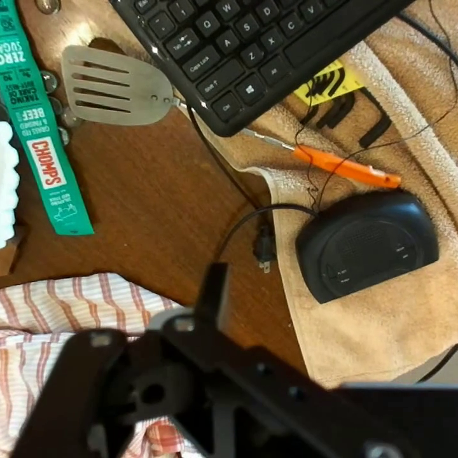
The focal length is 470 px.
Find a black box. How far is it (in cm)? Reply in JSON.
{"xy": [368, 247], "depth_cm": 44.7}
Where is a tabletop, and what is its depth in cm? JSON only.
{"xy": [152, 216], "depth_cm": 46.8}
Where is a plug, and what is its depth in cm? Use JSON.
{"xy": [265, 247], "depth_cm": 47.2}
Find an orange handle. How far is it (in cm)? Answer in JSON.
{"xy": [350, 166], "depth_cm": 42.8}
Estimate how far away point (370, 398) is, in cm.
9.2
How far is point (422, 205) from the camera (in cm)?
45.3
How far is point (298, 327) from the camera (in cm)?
53.2
